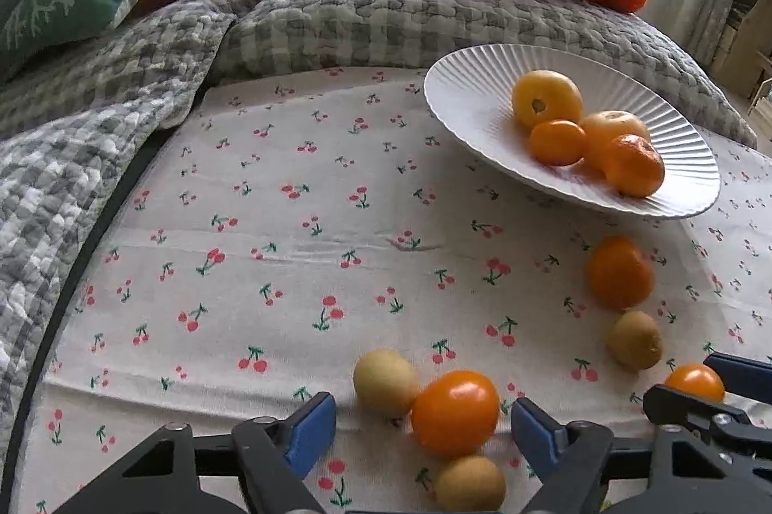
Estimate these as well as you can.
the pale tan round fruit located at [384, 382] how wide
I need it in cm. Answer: Looks like 2.7cm.
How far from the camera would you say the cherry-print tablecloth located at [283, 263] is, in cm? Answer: That's 19.9cm.
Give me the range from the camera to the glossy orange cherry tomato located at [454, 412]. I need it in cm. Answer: That's 13.9cm.
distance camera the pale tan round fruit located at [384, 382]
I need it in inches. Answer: 5.9in, roughly.
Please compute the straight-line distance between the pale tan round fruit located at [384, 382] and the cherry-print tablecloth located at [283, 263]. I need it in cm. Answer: They're about 9.1cm apart.
